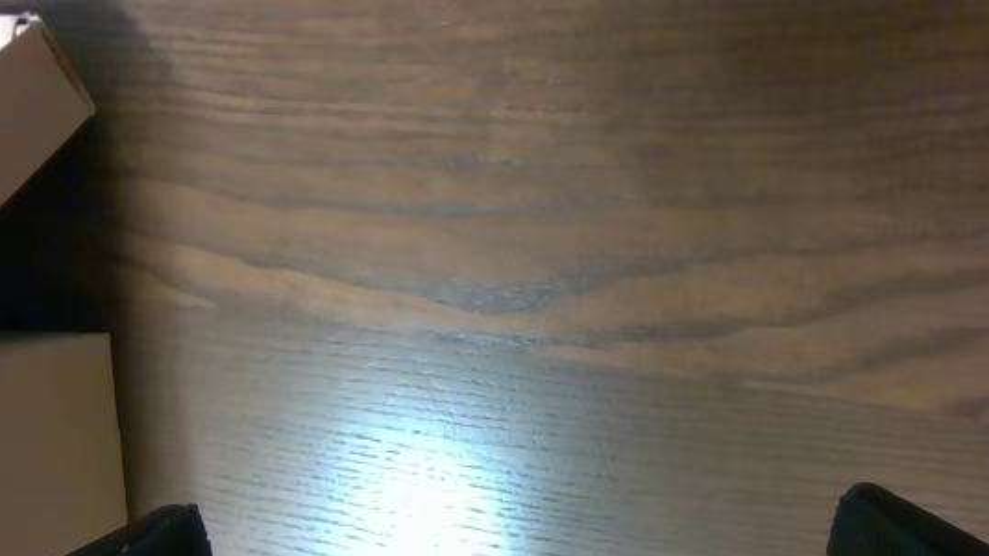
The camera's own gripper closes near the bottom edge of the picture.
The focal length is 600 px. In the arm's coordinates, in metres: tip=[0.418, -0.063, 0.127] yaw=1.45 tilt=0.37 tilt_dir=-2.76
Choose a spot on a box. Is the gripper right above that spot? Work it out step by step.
Box: pixel (2, 104)
Where the gripper would land: (565, 383)
Gap right in the image ≈ -0.208 m
Gap up in the image ≈ 0.105 m
Image right, in the arm's axes = (cos(yaw), sin(yaw)) = (cos(1.45), sin(1.45)) = (0.121, 0.993)
Image up, in the arm's axes = (-sin(yaw), cos(yaw)) = (-0.993, 0.121)
Move = gap right · image right + gap up · image up = -0.208 · (0.121, 0.993) + 0.105 · (-0.993, 0.121) = (-0.129, -0.194) m
Goal = tip + move = (0.418, -0.063) + (-0.129, -0.194) = (0.289, -0.257) m
Length of the move = √((-0.129)² + (-0.194)²) = 0.233 m
Lined up (within 0.02 m)? 0.233 ≥ 0.02, so no
